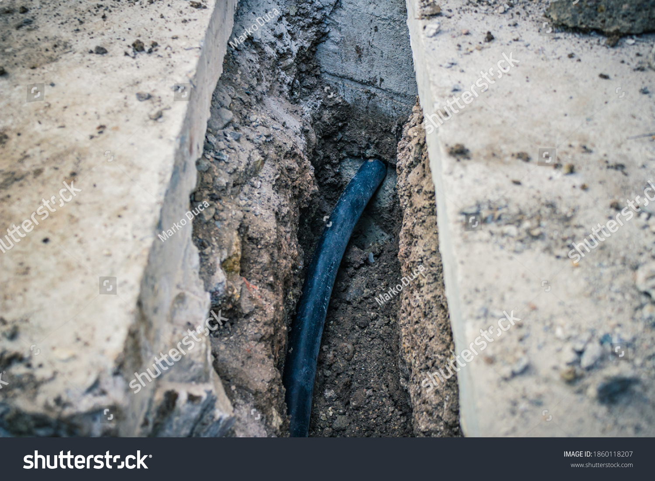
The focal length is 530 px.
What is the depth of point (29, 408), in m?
0.47
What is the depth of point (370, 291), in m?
0.88
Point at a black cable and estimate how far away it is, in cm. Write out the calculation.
Position in the image: (322, 293)
Edge pixels: (291, 435), (365, 162)
Span in pixels = √((365 − 291)² + (435 − 162)²) = 283 px
True span ≈ 42.0 cm
Depth = focal length × true span / span in pixels = 530 × 42.0 / 283 = 78.7 cm
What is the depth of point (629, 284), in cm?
53.3
